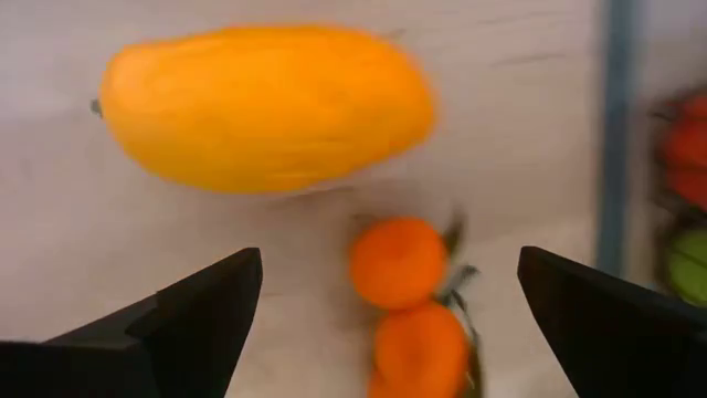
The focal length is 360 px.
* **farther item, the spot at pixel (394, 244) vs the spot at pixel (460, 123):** The spot at pixel (460, 123)
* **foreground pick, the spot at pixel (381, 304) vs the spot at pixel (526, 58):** The spot at pixel (381, 304)
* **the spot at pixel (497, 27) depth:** 177mm
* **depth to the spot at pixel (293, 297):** 178mm
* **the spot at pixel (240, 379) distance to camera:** 179mm
